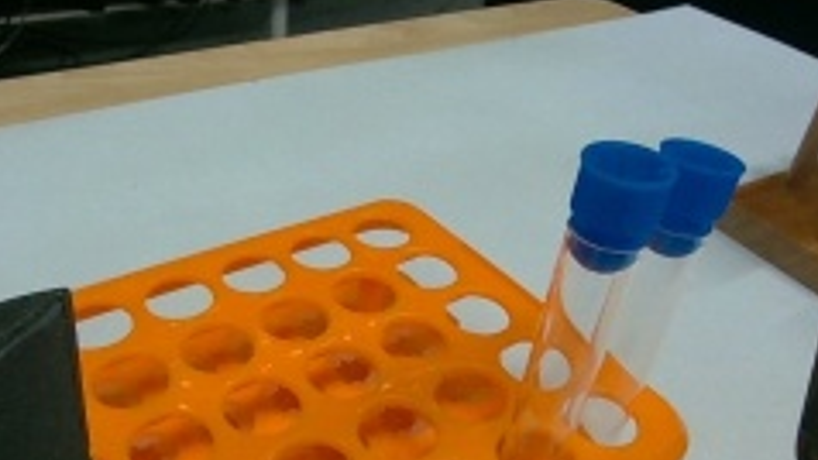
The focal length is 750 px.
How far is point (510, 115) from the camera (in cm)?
42.1
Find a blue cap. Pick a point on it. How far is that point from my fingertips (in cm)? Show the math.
Where the fingertips would meet: pixel (435, 342), depth ≈ 11.4 cm
Blue cap: pixel (627, 176), depth ≈ 12.7 cm
Ahead = object depth - fingertip depth = 12.7 - 11.4 = 1.3 cm
Right of the fingertips ≈ 3.4 cm
Down from the fingertips ≈ -2.7 cm
Distance = sqrt(ahead^2 + right^2 + down^2) = sqrt(1.3^2 + 3.4^2 + (-2.7)^2) = 4.5 cm
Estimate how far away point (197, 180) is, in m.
0.336
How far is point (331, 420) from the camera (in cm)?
17.2
